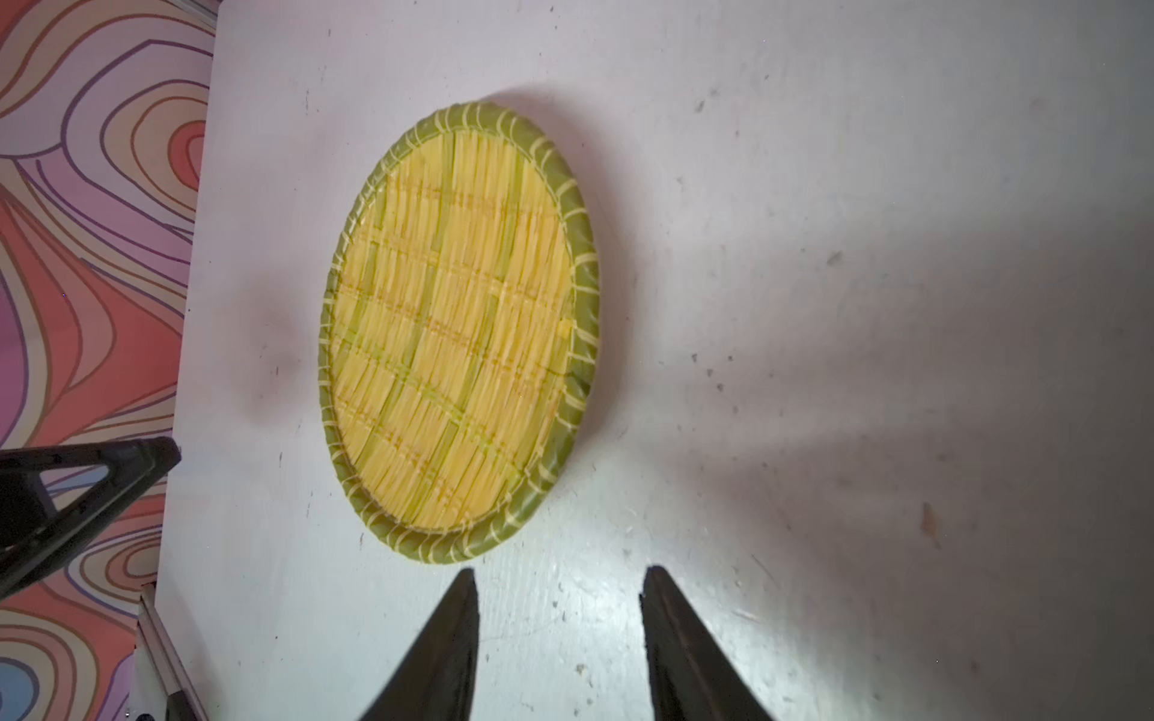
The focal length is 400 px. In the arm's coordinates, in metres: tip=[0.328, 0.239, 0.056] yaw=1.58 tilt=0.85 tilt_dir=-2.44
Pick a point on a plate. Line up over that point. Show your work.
Plate: pixel (455, 331)
Spot straight below the gripper: (656, 547)
Error right in the picture ≈ -0.091 m
Error up in the picture ≈ 0.076 m
Picture right, in the arm's axes = (cos(yaw), sin(yaw)) = (cos(1.58), sin(1.58)) = (-0.009, 1.000)
Picture up, in the arm's axes = (-sin(yaw), cos(yaw)) = (-1.000, -0.009)
Move = error right · picture right + error up · picture up = -0.091 · (-0.009, 1.000) + 0.076 · (-1.000, -0.009) = (-0.075, -0.092) m
Goal = tip + move = (0.328, 0.239) + (-0.075, -0.092) = (0.253, 0.147) m
Length of the move = √((-0.075)² + (-0.092)²) = 0.119 m
Already lined up (within 0.02 m)? 0.119 ≥ 0.02, so no
